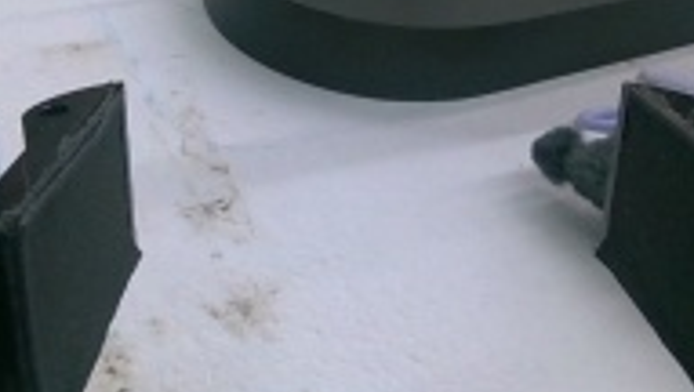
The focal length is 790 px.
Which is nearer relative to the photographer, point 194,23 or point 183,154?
point 183,154

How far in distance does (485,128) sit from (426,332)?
9.3cm

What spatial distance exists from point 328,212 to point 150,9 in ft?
0.438

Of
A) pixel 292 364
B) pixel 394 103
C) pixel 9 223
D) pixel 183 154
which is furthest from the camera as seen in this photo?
pixel 394 103

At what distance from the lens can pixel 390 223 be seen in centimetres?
23.2

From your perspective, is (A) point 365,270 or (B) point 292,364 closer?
(B) point 292,364

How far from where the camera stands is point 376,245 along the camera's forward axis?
225 millimetres

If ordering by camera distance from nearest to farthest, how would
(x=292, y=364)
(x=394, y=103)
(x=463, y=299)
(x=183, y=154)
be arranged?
(x=292, y=364)
(x=463, y=299)
(x=183, y=154)
(x=394, y=103)

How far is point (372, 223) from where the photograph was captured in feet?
0.758

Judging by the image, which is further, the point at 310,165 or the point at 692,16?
the point at 692,16

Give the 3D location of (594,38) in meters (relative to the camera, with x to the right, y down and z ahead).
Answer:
(0.092, -0.059, 0.297)

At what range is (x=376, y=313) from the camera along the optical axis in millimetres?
206

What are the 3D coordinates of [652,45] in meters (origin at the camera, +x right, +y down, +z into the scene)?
(0.121, -0.061, 0.318)

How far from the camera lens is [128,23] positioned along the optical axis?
0.979 ft

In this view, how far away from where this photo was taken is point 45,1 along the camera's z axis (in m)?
0.304

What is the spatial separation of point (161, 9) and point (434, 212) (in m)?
0.148

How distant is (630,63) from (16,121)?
23.1 centimetres

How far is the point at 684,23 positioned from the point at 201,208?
0.213 metres

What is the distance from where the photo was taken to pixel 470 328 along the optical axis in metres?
0.207

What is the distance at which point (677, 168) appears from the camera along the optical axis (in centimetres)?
9.4

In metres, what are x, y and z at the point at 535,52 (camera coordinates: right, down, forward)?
(0.068, -0.052, 0.285)

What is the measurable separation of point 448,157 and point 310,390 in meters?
0.100

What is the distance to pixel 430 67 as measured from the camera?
27.0 centimetres
